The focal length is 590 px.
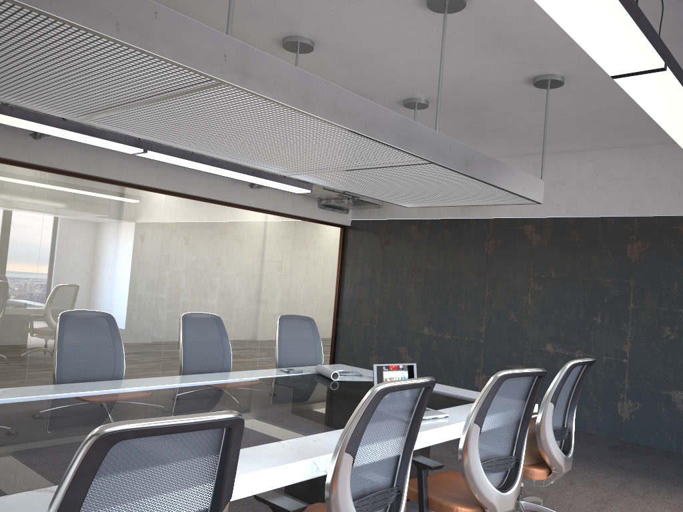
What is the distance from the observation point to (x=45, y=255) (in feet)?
20.2

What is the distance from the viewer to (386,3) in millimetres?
3873

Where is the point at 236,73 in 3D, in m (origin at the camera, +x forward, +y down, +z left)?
(2.50, -0.77, 0.44)

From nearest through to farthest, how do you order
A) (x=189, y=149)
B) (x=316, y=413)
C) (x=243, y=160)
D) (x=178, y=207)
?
(x=316, y=413)
(x=189, y=149)
(x=243, y=160)
(x=178, y=207)

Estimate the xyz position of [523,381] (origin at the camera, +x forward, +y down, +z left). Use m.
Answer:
(2.98, 0.63, -0.92)

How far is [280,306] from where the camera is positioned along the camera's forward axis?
8665 mm

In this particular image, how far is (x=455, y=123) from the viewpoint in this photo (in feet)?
21.3

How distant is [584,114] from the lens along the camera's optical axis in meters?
5.82

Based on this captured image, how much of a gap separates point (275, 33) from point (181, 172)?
10.3ft

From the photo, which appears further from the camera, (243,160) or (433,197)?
(433,197)

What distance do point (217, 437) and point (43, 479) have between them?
0.89 metres

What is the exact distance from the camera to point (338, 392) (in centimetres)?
408

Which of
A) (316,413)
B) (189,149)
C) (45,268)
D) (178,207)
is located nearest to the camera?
(316,413)

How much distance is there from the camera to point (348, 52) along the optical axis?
4.75 metres

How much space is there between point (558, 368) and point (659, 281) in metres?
1.54

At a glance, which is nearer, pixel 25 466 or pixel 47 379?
pixel 25 466

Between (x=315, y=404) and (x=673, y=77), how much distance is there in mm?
2539

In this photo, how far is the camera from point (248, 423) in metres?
3.03

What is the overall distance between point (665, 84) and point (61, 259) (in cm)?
580

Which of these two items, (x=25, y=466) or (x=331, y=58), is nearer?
(x=25, y=466)

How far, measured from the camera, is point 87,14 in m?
2.02

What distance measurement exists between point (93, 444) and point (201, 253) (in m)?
6.47

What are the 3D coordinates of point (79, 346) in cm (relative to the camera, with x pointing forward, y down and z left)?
(396, 60, 176)
